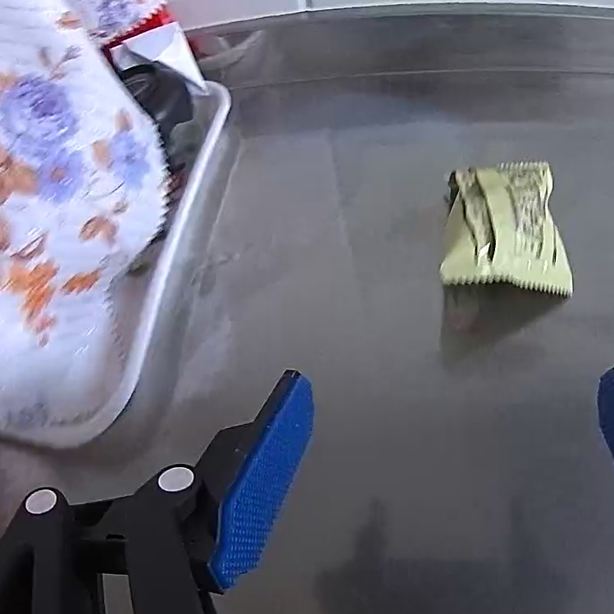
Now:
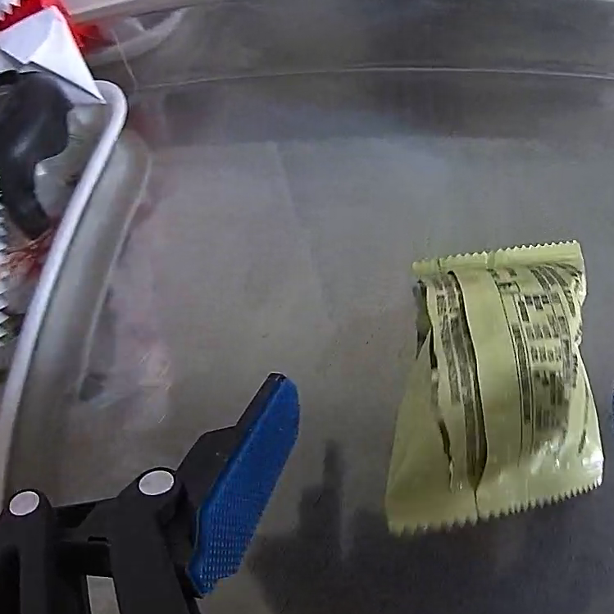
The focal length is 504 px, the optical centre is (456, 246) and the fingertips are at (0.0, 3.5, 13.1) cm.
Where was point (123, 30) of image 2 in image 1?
[214, 46]
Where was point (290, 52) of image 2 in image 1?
[343, 63]
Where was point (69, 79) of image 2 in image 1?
[185, 75]
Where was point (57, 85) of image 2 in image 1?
[179, 78]
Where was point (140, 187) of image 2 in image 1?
[235, 162]
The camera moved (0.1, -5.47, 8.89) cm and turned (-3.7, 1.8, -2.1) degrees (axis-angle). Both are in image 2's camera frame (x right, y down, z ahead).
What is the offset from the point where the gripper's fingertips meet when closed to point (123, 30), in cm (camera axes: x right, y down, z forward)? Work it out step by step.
Same point in image 1: (214, 46)
Lens distortion: too large to triangulate
Depth by eye ≈ 21.0 cm
Right of the camera ≈ -18.0 cm
Down from the camera ≈ -11.7 cm
Offset = (right, down, depth) − fingertips = (-18.0, -11.7, 21.0) − (0.0, 3.5, 13.1) = (-18.0, -15.2, 7.9) cm
Between the fingers? no
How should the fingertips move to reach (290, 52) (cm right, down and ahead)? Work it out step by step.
Same point in image 1: (343, 63)
Lens distortion: too large to triangulate
Depth by eye ≈ 23.2 cm
Right of the camera ≈ -8.4 cm
Down from the camera ≈ -9.8 cm
Offset = (right, down, depth) − fingertips = (-8.4, -9.8, 23.2) − (0.0, 3.5, 13.1) = (-8.4, -13.3, 10.1) cm
Between the fingers? no
